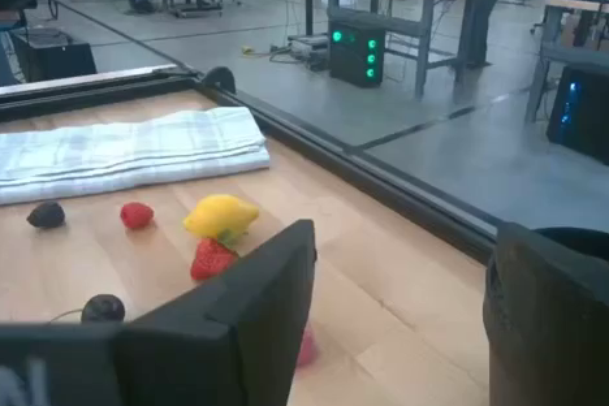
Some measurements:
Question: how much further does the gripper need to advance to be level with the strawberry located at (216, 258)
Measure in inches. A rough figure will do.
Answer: 7 inches

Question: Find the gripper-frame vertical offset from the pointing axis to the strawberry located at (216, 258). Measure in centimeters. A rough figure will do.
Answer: 11 centimeters down

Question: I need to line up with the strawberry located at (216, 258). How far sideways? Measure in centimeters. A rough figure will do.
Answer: 12 centimeters left

